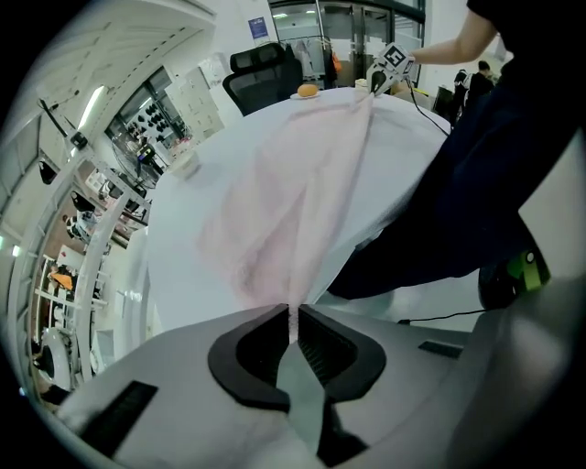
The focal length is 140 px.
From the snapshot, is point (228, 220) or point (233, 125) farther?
point (233, 125)

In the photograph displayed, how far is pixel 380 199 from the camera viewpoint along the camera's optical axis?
18.2cm

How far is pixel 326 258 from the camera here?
6.42 inches

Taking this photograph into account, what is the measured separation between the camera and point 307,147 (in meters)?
0.23

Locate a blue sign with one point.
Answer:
(258, 28)

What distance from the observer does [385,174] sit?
0.20 metres

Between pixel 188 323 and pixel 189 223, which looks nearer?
pixel 188 323

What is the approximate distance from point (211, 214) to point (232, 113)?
3.57 metres

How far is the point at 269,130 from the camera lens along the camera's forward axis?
34.5 centimetres

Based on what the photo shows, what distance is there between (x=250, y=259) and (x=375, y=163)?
0.884 feet

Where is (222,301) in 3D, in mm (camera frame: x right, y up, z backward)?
(-90, -87, -158)

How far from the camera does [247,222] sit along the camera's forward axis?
0.20 metres

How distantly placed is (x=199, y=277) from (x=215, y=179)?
0.22m

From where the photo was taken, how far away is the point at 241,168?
27.6cm

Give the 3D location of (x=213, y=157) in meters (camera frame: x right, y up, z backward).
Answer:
(-0.233, 0.231, -0.344)

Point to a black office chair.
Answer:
(266,72)

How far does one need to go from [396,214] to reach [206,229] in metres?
0.33

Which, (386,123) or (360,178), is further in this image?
(386,123)

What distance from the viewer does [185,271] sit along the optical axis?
0.19 m
